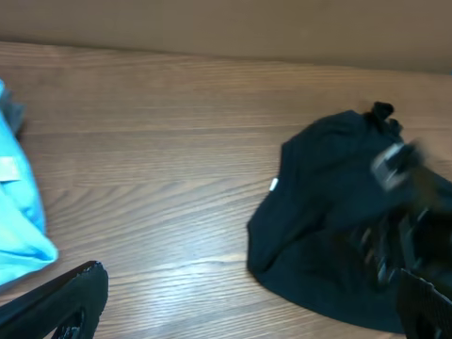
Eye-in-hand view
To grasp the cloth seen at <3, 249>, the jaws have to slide left.
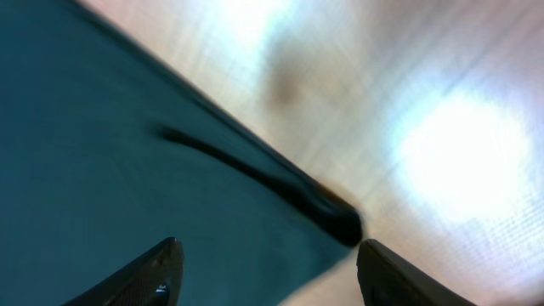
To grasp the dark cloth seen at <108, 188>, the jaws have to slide left.
